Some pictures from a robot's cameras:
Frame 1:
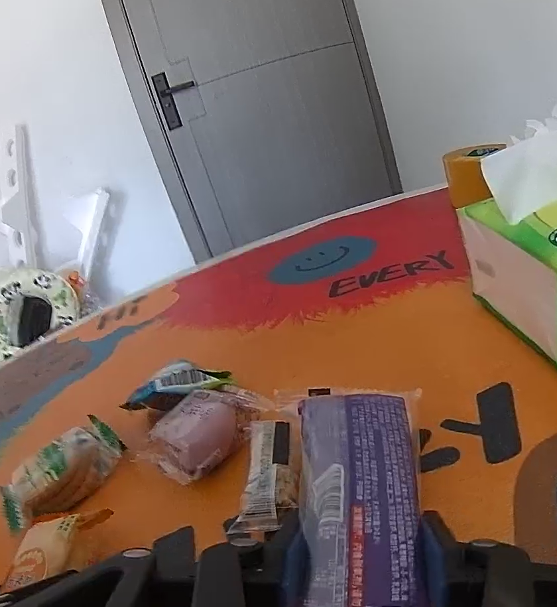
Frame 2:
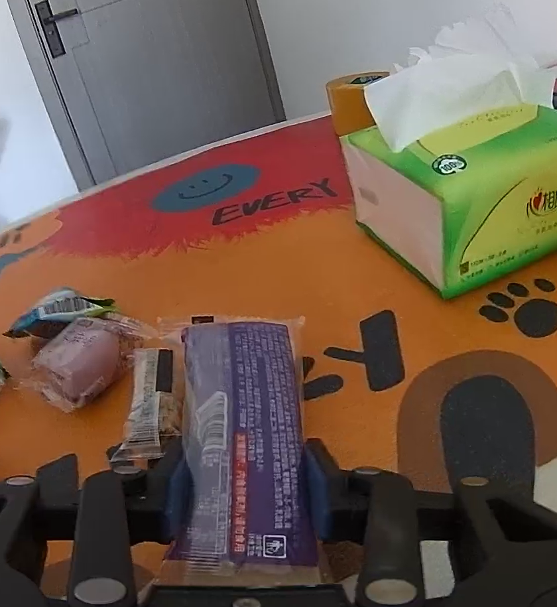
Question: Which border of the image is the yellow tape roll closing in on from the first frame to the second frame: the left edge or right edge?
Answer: left edge

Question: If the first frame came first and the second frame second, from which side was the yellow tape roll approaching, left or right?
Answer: right

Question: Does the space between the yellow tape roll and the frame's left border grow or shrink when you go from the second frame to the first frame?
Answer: grow

